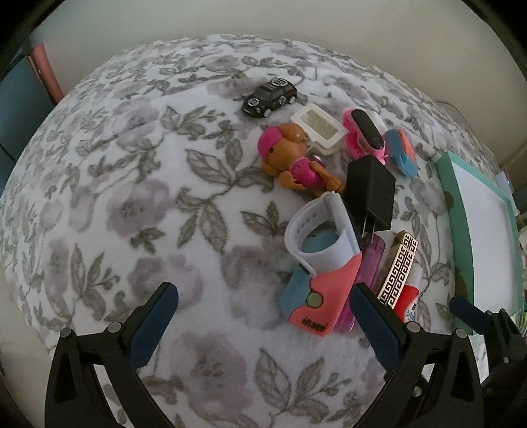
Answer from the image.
How far from the camera would you say the floral blanket near (141, 184) is?
Answer:
roughly 0.165m
How far from the camera would you say the pink lighter near (372, 250) is?
Answer:
roughly 0.143m
How far from the camera would you say the toy dog near (282, 149) is?
Answer:
roughly 0.142m
How far from the camera would you say the white smartwatch near (310, 222) is?
Answer:
roughly 0.151m
How far from the camera would you say the black toy car near (273, 94) is?
Answer:
roughly 0.186m
